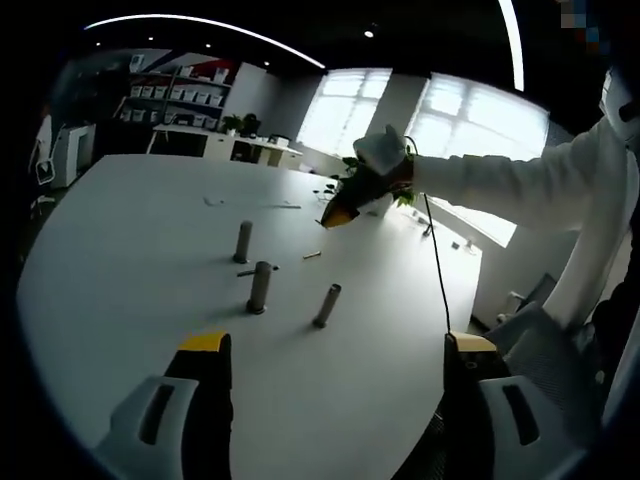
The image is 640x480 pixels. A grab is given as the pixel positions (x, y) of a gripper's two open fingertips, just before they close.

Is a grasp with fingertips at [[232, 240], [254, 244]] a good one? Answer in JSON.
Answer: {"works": true}

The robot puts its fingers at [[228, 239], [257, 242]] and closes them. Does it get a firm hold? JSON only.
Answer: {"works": true}

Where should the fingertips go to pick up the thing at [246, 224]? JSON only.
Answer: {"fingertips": [[231, 238], [255, 243]]}

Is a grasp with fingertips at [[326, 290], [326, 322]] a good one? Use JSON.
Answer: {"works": true}

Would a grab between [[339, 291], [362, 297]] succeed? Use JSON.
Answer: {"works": false, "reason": "misses"}

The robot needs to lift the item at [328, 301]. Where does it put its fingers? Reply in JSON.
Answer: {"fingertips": [[316, 300], [339, 311]]}

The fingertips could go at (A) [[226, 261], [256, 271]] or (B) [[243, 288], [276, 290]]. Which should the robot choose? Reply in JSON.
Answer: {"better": "B", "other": "misses"}

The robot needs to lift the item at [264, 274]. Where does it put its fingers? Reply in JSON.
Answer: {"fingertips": [[242, 282], [276, 291]]}

